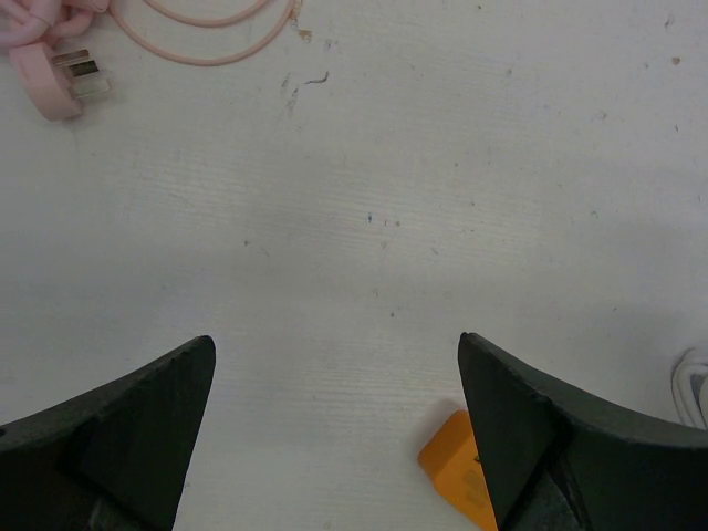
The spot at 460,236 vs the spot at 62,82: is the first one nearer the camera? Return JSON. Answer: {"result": false}
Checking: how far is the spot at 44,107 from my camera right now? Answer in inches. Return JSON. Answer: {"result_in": 8.6}
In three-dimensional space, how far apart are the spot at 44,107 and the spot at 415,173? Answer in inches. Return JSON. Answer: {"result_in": 8.1}
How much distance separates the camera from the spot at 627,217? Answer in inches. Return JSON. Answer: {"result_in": 11.9}
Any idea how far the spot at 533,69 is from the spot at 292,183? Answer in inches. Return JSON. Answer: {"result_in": 7.0}
